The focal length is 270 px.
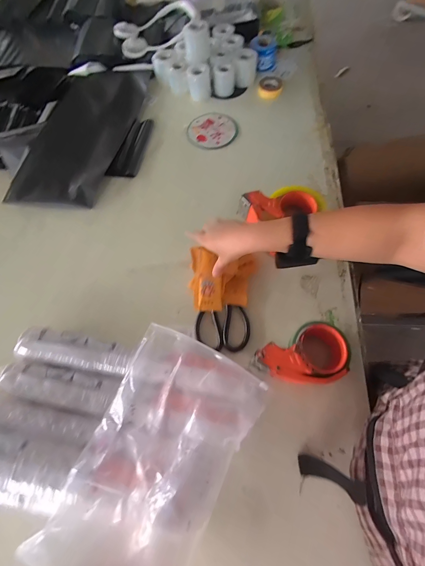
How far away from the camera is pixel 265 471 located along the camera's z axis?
43.4cm

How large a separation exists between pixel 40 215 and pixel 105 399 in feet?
1.553

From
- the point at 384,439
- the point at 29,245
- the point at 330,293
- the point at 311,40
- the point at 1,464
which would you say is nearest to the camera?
the point at 384,439

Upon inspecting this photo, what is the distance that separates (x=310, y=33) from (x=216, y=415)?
1.143 metres

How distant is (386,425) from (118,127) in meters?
0.890

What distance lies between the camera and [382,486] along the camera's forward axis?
0.961 ft

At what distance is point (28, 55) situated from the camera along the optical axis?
935 millimetres

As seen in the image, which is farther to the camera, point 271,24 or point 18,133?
point 271,24

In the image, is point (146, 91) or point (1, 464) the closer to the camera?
point (1, 464)

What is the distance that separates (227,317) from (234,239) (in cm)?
15.8

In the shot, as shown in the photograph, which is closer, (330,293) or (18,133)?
(330,293)

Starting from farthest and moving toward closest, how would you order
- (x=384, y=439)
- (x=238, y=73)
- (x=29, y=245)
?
(x=238, y=73)
(x=29, y=245)
(x=384, y=439)

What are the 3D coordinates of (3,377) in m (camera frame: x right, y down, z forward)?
(-0.348, 0.157, 0.452)

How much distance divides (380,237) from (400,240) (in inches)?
0.92

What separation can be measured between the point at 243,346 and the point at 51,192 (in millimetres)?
570

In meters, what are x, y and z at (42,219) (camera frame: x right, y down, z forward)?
(-0.404, -0.150, 0.644)

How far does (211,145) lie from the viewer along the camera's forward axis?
0.733m

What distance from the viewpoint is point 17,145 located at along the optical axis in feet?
2.274

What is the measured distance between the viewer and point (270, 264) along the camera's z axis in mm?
570

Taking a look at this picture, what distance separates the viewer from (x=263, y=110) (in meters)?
0.788

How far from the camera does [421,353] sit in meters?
1.154

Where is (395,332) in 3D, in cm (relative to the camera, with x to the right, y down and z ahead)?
(79.8, 21.6, 118.6)

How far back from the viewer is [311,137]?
0.710 metres
